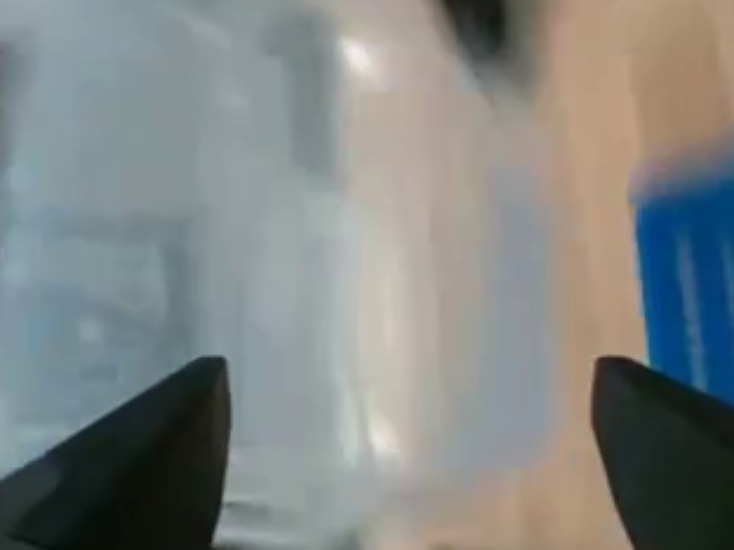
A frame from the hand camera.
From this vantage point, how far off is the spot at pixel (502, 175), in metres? 0.468 m
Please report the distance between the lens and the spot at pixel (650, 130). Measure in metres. 0.377 m
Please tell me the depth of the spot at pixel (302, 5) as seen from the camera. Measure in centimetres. 62.3 cm
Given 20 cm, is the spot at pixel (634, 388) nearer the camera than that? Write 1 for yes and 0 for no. 1
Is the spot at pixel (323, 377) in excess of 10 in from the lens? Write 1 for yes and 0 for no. 1
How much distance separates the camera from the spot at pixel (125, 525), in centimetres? 6.6 cm
